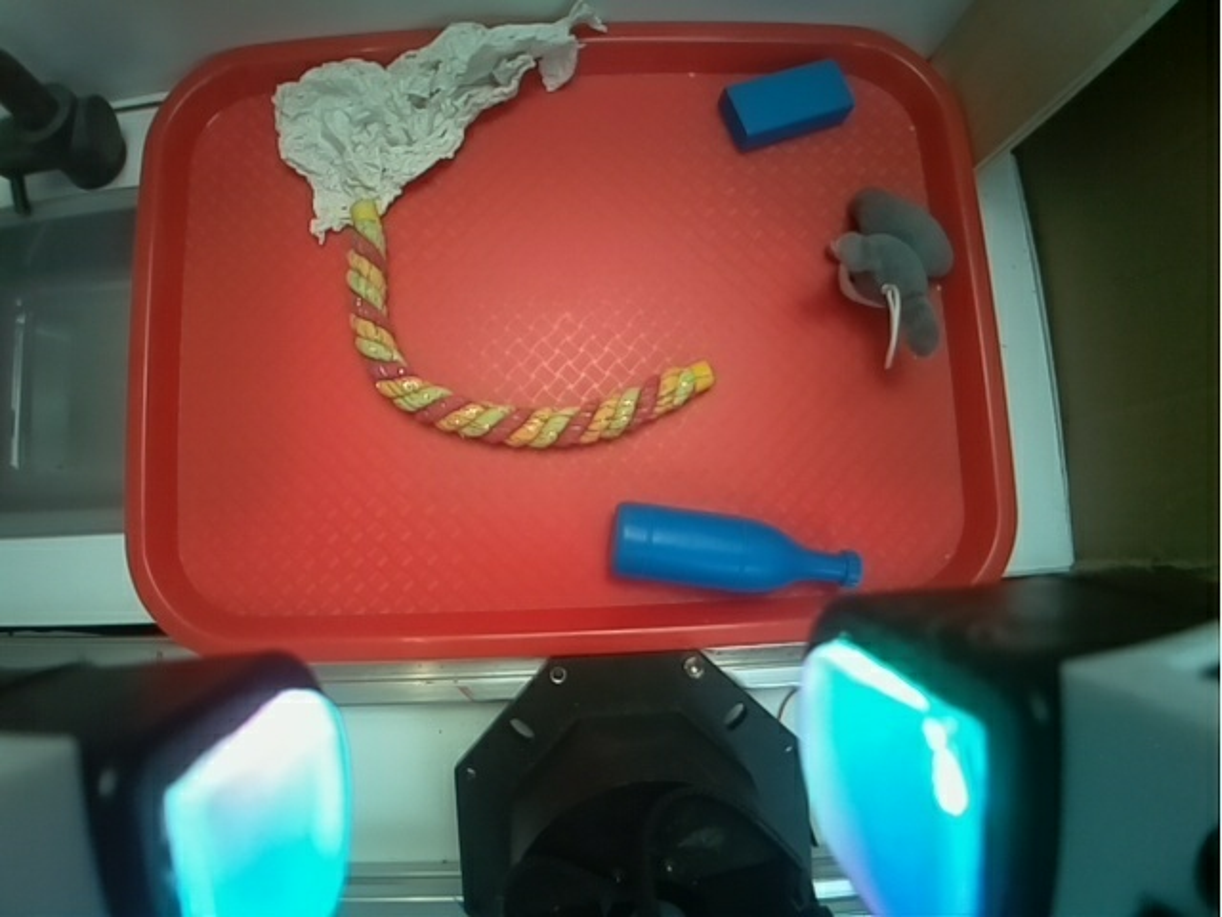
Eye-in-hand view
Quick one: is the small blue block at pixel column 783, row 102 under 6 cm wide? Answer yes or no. yes
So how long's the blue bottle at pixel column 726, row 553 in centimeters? 11.3
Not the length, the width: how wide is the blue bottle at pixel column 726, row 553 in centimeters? 3.2
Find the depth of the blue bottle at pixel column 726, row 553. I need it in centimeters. 27.0
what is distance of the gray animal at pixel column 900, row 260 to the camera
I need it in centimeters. 29.0
